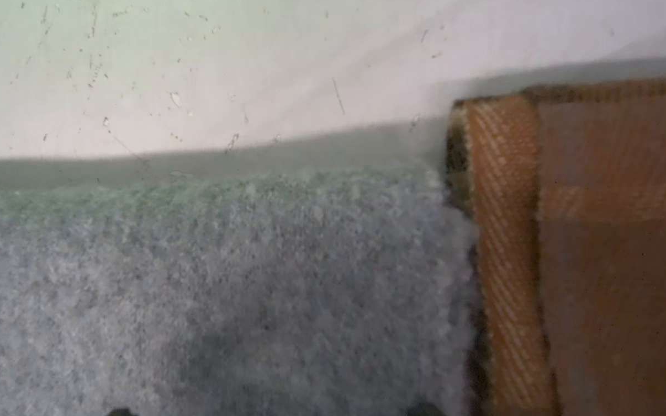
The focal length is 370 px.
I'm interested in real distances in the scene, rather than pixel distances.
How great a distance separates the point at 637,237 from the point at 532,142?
0.035m

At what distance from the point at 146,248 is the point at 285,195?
47 mm

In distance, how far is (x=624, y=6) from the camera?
142 millimetres

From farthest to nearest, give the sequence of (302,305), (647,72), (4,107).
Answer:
(4,107), (647,72), (302,305)

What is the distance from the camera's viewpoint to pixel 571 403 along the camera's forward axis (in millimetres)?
114

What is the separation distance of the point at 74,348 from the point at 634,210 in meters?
0.171

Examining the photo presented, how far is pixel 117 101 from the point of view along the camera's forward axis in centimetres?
15.5

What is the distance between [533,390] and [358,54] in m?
0.118

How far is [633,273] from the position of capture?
0.115 meters

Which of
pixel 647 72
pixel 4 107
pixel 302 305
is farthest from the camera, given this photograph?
pixel 4 107

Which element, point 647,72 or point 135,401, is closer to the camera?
point 135,401

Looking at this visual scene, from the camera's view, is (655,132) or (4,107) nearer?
(655,132)

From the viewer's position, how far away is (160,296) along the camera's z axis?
11.0 centimetres

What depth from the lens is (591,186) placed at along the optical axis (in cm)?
11.7

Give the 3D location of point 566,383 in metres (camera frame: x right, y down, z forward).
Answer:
(0.063, 0.046, 0.115)

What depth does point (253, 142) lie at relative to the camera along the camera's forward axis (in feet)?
0.488

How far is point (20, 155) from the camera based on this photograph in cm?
15.8

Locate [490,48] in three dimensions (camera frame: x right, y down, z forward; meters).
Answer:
(0.054, -0.052, 0.145)

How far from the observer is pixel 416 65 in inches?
5.75

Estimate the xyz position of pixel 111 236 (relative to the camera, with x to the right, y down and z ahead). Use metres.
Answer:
(-0.071, 0.008, 0.108)

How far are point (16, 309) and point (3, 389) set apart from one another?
28mm

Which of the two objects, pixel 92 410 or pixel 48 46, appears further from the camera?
pixel 48 46

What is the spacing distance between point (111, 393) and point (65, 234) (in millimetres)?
52
